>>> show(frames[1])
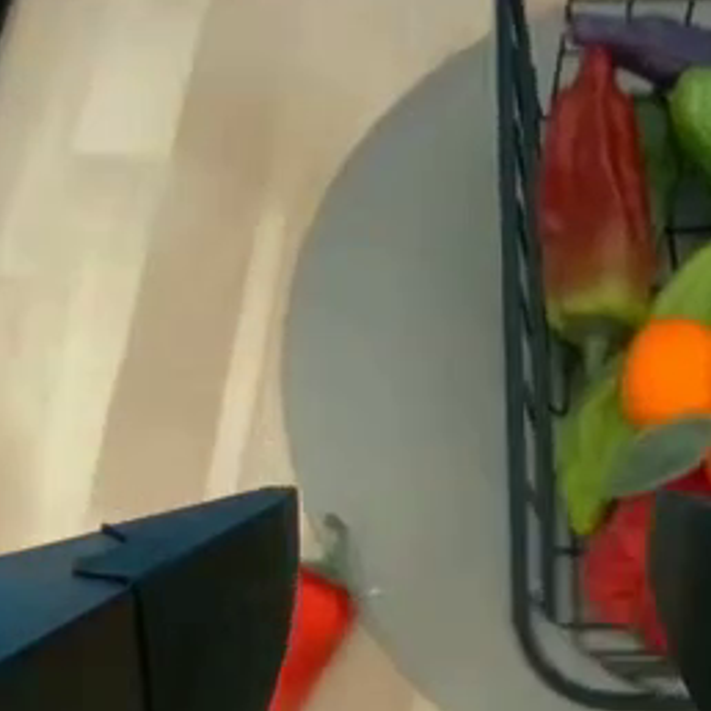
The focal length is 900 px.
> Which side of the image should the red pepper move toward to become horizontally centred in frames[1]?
left
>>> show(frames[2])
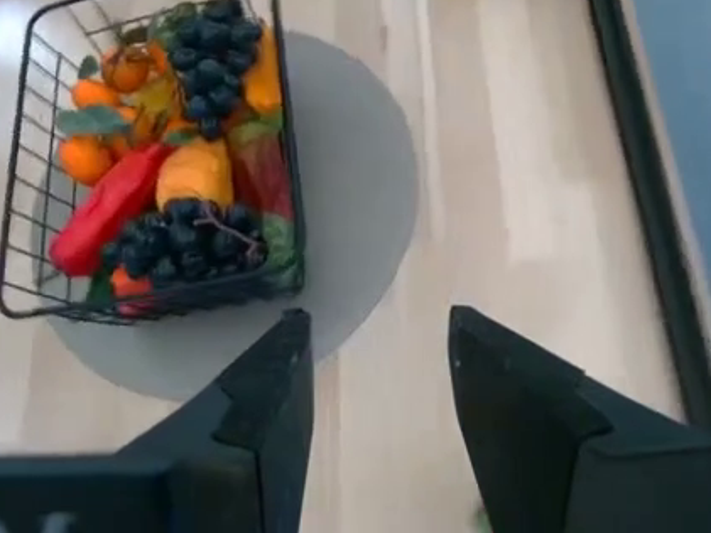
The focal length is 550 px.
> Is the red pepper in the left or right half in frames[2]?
left
